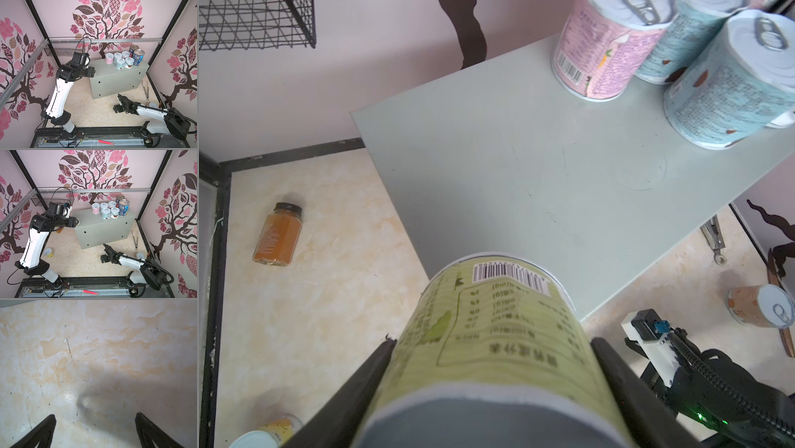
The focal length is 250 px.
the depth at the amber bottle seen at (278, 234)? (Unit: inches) Depth: 17.5 in.
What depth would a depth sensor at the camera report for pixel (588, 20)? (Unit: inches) That's 7.0 in.
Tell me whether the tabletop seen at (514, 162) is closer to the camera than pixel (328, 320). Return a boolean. True
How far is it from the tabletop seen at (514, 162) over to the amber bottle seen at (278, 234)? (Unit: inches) My estimate is 19.2 in.
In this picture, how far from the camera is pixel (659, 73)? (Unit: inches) The camera is 9.1 in from pixel (659, 73).
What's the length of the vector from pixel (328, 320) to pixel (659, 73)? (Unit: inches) 23.0 in
